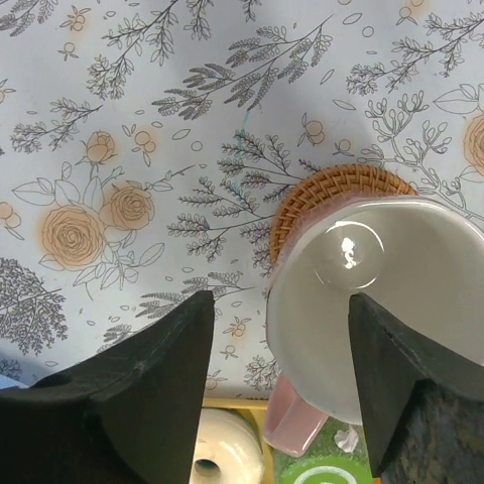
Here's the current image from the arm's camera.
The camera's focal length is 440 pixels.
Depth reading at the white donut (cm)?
25.7 cm
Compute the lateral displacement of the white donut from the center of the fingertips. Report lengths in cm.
Left 3.1 cm
